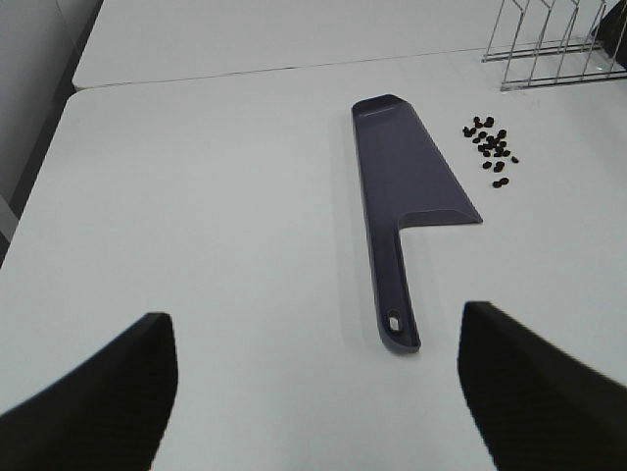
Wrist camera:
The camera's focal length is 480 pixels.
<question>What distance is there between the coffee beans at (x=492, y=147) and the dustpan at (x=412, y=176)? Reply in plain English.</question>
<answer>~10 centimeters</answer>
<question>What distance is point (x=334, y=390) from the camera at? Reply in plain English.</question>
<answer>Looks like 36 centimeters.</answer>
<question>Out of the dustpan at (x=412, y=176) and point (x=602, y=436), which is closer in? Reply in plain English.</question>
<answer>Point (x=602, y=436) is closer to the camera.</answer>
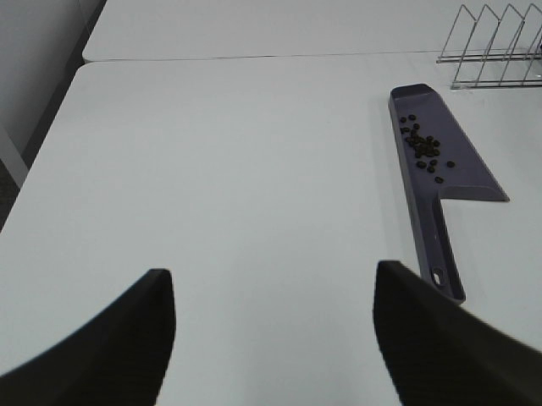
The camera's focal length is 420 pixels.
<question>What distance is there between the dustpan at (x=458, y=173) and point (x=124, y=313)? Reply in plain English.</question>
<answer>~45 centimeters</answer>
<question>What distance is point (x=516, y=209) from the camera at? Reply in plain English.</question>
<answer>Looks like 44 centimeters.</answer>
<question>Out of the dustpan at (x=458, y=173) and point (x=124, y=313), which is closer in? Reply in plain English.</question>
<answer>Point (x=124, y=313) is closer to the camera.</answer>
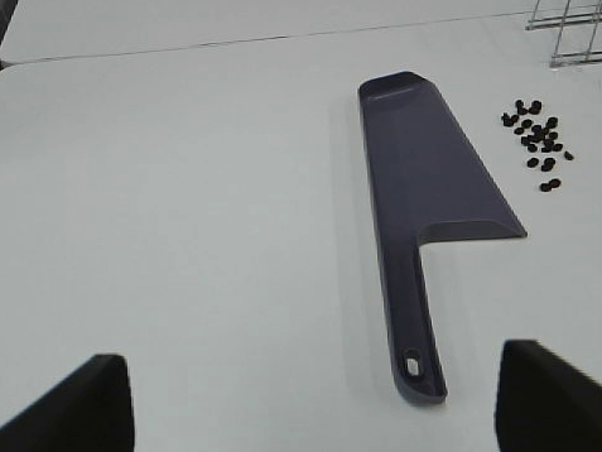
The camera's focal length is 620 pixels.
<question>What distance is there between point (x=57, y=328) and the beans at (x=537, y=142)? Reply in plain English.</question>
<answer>~39 centimeters</answer>
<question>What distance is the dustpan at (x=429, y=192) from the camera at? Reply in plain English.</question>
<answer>Looks like 48 centimeters.</answer>
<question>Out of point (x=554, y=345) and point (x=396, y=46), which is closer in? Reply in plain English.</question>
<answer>Point (x=554, y=345) is closer to the camera.</answer>
